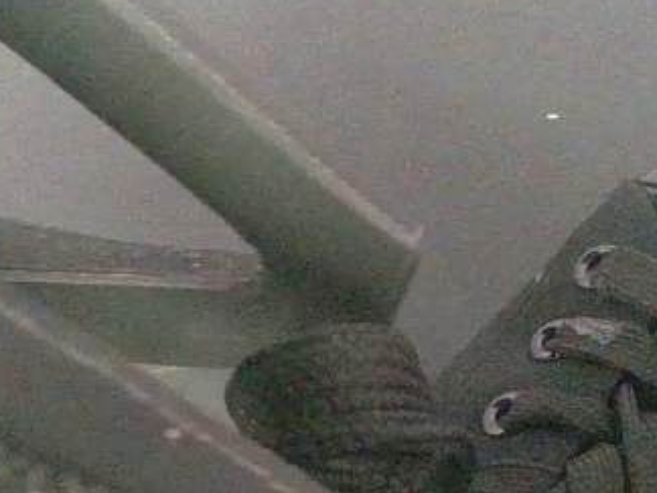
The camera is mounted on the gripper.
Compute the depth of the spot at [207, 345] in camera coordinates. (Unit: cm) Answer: Its depth is about 8.9 centimeters.
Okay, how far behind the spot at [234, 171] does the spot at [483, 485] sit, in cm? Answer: Around 4.6 centimeters deeper.
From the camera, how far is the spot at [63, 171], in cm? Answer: The depth is 29.2 centimeters.
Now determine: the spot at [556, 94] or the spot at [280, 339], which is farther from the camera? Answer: Probably the spot at [556, 94].
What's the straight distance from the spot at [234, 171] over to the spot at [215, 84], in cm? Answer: About 0.8 centimeters.
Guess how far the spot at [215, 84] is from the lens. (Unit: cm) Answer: It's 7.1 centimeters away.
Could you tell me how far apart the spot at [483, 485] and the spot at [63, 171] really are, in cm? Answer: Somewhere around 22.0 centimeters.
